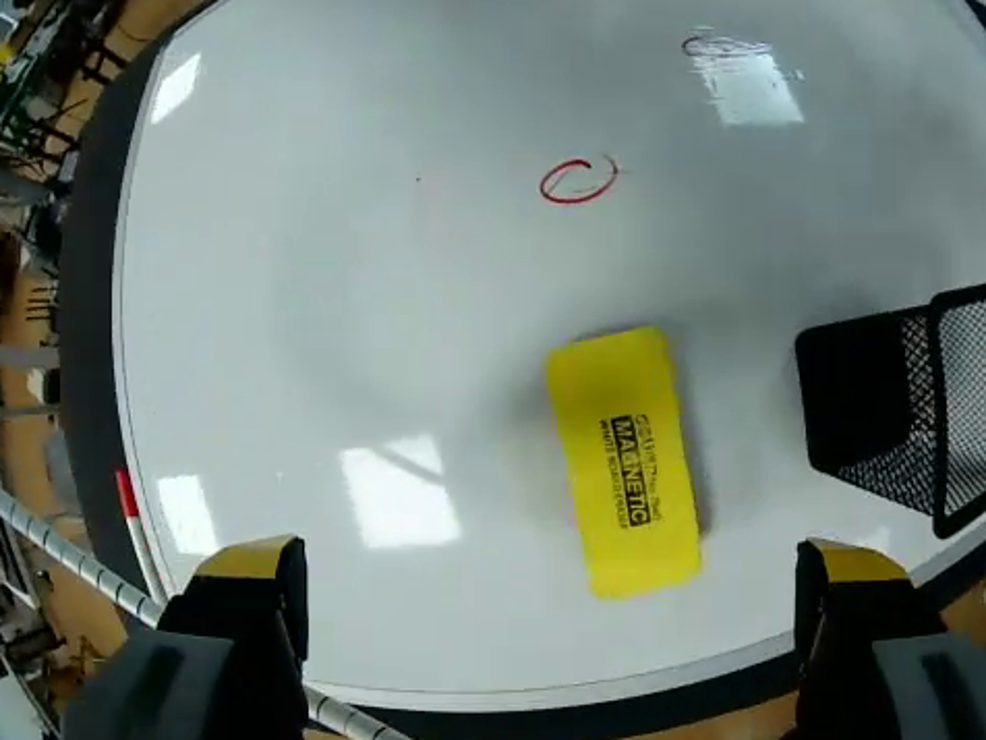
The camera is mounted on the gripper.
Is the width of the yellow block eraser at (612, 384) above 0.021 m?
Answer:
yes
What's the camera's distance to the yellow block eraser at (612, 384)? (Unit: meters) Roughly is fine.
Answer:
0.17
